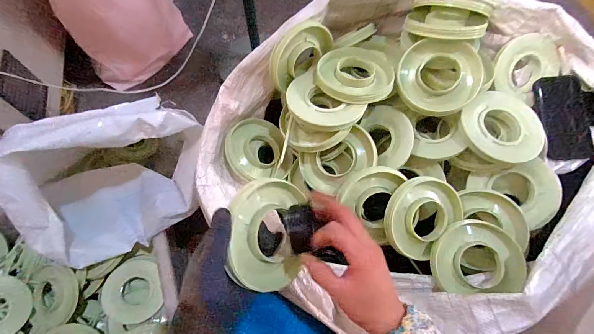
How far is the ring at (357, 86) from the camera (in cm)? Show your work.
Edge pixels: (313, 75), (394, 75)
True span ≈ 14.0 cm
Apparent span = 394 - 313 = 81 px
Focal length ≈ 300 px
Distance = focal length * true span / apparent span = 300 * 14.0 / 81 = 51.9 cm
